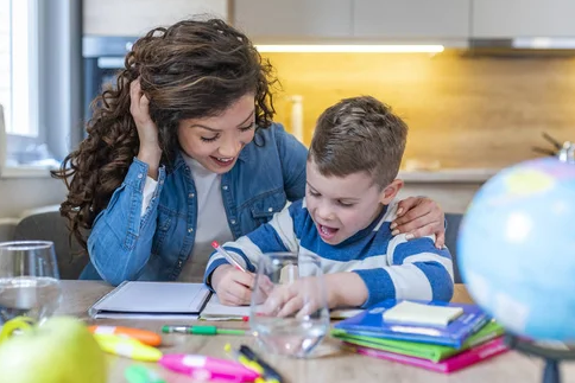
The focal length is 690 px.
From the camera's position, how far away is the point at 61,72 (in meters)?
2.81

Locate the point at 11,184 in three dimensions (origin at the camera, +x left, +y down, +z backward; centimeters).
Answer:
(90, -2, -224)

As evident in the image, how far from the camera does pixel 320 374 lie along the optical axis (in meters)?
0.74

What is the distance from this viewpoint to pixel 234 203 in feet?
5.47

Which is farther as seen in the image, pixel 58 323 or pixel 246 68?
pixel 246 68

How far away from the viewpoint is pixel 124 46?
2.85 meters

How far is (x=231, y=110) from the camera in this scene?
1401mm

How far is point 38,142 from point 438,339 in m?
2.28

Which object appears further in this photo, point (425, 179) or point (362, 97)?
point (425, 179)

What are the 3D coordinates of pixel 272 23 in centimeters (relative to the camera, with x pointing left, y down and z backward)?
(7, -74, -302)

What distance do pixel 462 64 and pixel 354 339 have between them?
2739 mm

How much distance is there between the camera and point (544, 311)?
52 cm

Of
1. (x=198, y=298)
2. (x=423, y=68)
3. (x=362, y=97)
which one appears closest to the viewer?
(x=198, y=298)

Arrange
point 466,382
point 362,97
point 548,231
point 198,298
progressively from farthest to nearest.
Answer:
1. point 362,97
2. point 198,298
3. point 466,382
4. point 548,231

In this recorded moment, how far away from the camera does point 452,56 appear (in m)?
3.34

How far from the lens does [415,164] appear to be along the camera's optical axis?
3.30 meters

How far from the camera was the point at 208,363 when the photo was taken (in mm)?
726

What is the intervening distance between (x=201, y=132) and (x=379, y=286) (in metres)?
0.55

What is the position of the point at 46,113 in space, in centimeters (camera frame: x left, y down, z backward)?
(98, -32, -281)

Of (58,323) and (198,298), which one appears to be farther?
(198,298)

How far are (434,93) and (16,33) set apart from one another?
1.91 meters

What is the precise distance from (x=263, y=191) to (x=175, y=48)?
17.7 inches

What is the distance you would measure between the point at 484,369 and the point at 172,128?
906 millimetres
